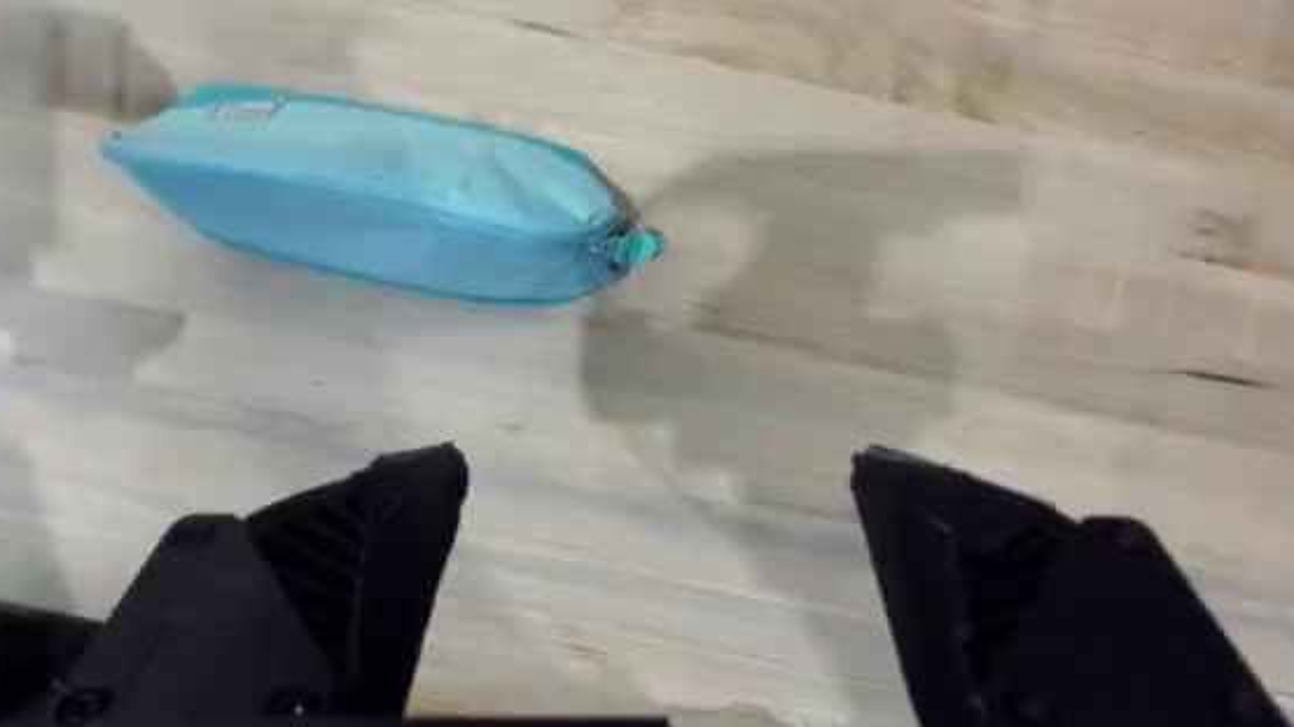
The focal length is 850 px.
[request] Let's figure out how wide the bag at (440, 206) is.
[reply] 8cm.
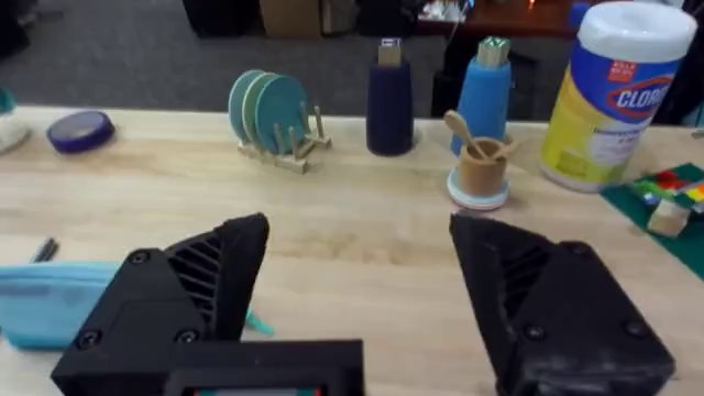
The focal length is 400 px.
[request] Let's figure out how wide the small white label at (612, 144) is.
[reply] 5cm.
